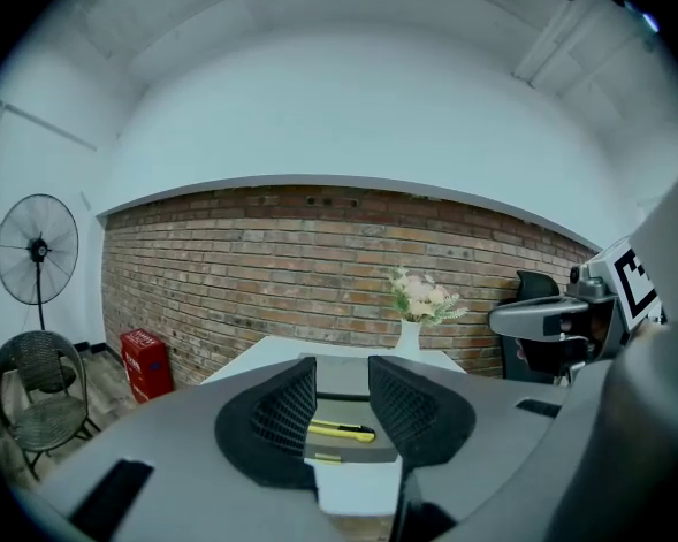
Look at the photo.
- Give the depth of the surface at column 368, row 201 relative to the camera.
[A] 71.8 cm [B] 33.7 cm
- [A]
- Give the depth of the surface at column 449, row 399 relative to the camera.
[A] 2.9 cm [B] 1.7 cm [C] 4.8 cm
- [C]
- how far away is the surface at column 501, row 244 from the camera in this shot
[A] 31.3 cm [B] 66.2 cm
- [B]
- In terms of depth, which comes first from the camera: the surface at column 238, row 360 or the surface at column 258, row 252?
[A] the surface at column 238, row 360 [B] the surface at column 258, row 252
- [A]
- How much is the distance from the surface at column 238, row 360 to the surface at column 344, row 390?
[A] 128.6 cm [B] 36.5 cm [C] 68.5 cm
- [B]
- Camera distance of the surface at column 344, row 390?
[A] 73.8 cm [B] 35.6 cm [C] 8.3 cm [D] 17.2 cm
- [B]
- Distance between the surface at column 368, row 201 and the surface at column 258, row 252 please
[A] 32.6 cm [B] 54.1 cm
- [B]
